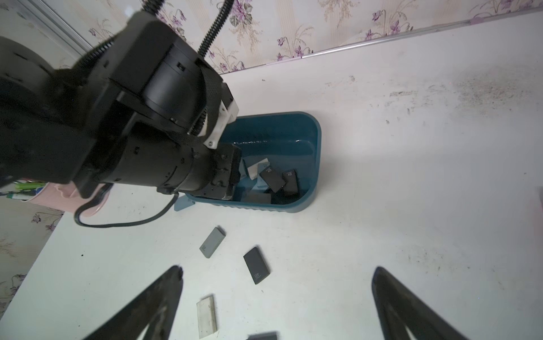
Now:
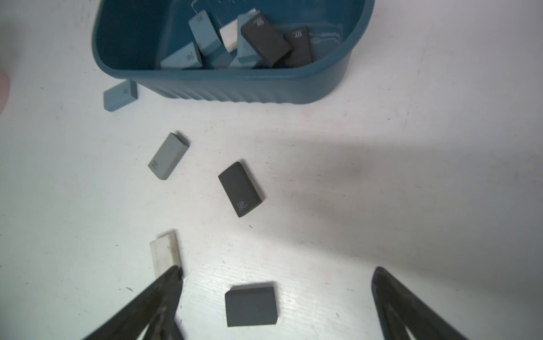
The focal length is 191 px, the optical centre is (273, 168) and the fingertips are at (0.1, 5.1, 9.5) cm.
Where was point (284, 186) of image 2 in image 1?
[283, 263]
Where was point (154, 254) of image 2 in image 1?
[199, 311]
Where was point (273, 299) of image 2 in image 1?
out of view
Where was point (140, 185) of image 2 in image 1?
[193, 261]
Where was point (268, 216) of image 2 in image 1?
[273, 283]
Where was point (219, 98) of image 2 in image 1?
[245, 208]
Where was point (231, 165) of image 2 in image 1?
[251, 249]
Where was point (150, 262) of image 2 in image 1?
[194, 319]
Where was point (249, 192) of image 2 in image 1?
[262, 267]
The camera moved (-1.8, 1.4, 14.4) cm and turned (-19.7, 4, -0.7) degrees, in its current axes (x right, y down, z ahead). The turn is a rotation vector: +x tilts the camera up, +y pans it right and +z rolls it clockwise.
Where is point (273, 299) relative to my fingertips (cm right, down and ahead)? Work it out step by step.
Match in image 1: out of view, so can't triangulate
Estimated depth: about 16.2 cm
Right of the camera: about 0.0 cm
Down from the camera: about 10.3 cm
Offset = (right, down, depth) - fingertips = (0.0, 10.3, 16.2) - (0.1, 5.1, 9.5) = (-0.1, 5.2, 6.7) cm
If I closed now, would that point be between the fingertips? no
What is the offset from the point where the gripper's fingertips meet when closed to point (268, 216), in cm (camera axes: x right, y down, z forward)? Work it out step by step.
Match in image 1: (273, 283)
Lens distortion: small, but non-square pixels can throw off triangulation
Estimated depth: about 17.9 cm
Right of the camera: about -0.5 cm
Down from the camera: about 4.1 cm
Offset = (right, down, depth) - fingertips = (-0.5, 4.1, 17.9) - (0.1, 5.1, 9.5) = (-0.6, -1.0, 8.4) cm
If I closed now, would that point be between the fingertips? no
